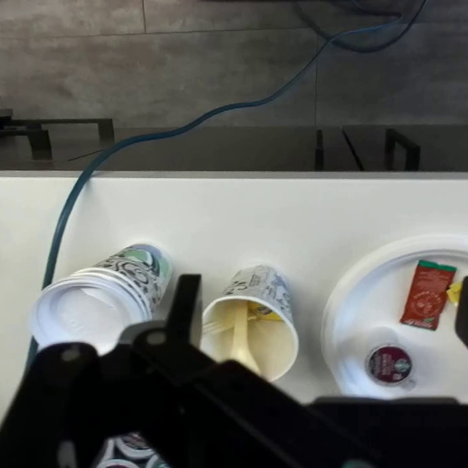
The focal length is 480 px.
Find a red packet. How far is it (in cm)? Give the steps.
Location: (429, 296)
Edge pixels: (418, 326), (437, 264)
Apparent size = sqrt((437 - 418)^2 + (326 - 264)^2) = 65 px
Physical size: about 6.7 cm
Depth = focal length * physical size / apparent size = 480 * 6.7 / 65 = 49.5 cm
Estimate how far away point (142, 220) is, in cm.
51.1
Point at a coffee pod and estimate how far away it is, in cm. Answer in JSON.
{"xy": [390, 363], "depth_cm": 45.5}
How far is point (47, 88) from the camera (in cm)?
143.1
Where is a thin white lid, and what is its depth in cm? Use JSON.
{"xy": [91, 315], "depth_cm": 40.1}
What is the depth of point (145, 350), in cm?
11.1
